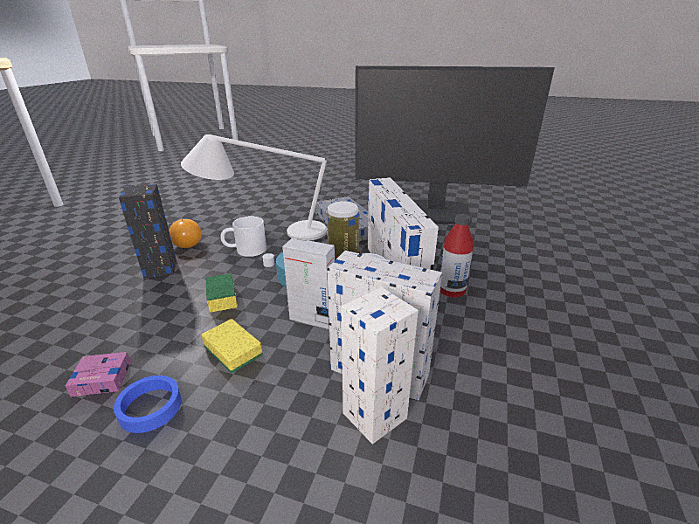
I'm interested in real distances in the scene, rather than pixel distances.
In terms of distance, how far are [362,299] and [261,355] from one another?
0.999ft

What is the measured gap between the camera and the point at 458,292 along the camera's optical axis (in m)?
0.905

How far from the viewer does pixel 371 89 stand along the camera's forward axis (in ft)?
3.836

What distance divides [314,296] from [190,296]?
0.325 metres

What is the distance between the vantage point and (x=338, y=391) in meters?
0.675

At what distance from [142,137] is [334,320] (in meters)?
2.156

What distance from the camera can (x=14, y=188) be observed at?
1.557m

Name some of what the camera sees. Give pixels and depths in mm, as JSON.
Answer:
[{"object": "jar", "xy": [343, 227], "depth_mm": 995}, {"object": "box", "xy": [377, 361], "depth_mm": 509}]

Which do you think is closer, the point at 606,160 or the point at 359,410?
the point at 359,410

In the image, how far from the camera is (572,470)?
55.4 centimetres

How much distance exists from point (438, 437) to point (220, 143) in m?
0.907

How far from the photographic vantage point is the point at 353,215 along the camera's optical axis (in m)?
0.993

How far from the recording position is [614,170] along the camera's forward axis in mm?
1719

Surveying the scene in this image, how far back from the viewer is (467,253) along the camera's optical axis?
2.813ft

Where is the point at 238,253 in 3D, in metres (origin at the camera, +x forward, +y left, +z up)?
(1.090, 0.301, 0.023)

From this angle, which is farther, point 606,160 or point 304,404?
point 606,160

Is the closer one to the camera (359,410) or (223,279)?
(359,410)

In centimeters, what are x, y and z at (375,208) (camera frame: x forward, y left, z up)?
(99.3, -6.4, 13.3)
